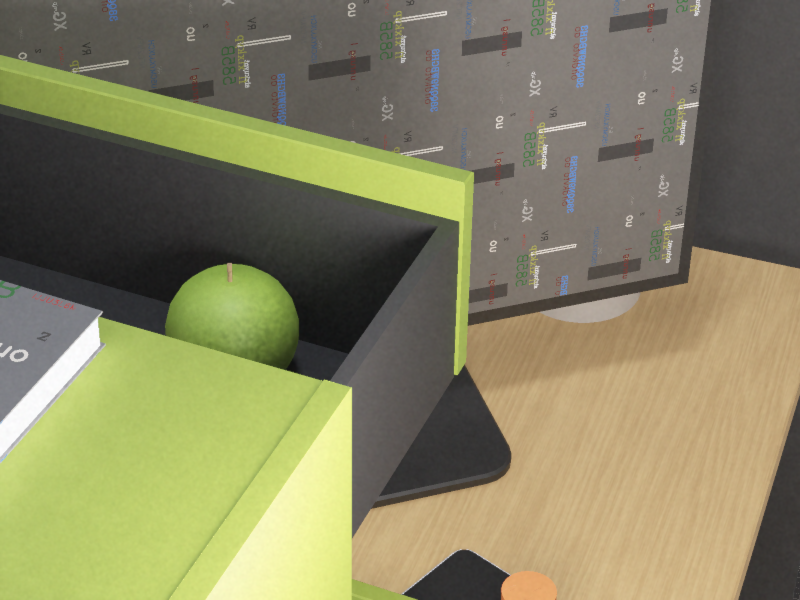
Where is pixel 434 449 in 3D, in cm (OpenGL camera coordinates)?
(2.4, -10.4, -143.5)

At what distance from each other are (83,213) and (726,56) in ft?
2.29

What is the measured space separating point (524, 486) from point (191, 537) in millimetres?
660

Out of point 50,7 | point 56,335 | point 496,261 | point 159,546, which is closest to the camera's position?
point 159,546

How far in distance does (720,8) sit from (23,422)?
671 millimetres

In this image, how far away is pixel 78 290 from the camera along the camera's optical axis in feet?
3.67

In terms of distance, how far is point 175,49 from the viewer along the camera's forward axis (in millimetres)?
1231

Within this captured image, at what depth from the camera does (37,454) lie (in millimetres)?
818

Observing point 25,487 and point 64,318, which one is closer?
point 25,487

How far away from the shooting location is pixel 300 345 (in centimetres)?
108.4

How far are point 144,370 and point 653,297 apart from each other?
2.594 ft

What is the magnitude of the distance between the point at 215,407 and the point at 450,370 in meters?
0.24

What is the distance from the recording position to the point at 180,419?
2.742ft

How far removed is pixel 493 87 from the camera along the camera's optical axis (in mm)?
1322

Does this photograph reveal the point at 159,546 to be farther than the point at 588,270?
No

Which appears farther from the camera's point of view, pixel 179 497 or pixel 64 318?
pixel 64 318

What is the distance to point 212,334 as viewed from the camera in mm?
1012

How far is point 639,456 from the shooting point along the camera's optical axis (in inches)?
56.96

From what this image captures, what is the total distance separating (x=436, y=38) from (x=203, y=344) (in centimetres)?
34.9

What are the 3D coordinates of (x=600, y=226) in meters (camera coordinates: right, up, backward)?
(0.138, 0.050, -1.421)

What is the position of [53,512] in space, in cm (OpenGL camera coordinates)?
(-13.3, -8.1, -79.2)

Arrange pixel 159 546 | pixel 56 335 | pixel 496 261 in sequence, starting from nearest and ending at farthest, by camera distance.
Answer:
pixel 159 546
pixel 56 335
pixel 496 261

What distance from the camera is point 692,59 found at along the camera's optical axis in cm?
135.9
